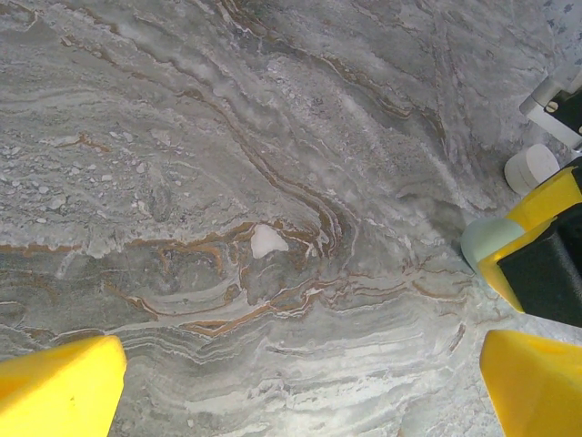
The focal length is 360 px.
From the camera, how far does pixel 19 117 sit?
0.152m

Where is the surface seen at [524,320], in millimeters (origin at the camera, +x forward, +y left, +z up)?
(279, -181, -80)

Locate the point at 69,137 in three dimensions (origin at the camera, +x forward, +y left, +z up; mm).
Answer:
(159, 102, 36)

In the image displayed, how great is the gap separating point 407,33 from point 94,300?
335 millimetres

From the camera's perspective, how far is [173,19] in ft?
0.678

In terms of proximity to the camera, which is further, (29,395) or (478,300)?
(478,300)

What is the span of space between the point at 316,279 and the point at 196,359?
0.075 m

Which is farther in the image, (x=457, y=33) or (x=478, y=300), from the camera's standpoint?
(x=457, y=33)

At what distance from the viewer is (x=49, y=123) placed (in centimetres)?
15.7

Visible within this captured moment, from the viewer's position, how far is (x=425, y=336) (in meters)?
0.224

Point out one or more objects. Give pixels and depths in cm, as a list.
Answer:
- case (486, 238): 25.8 cm

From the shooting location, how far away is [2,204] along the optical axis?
0.456ft

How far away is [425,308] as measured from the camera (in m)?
0.232

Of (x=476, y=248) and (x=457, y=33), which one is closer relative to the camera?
(x=476, y=248)

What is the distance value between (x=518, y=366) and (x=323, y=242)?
0.446ft

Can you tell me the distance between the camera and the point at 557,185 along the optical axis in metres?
0.243

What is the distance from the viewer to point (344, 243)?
216 millimetres
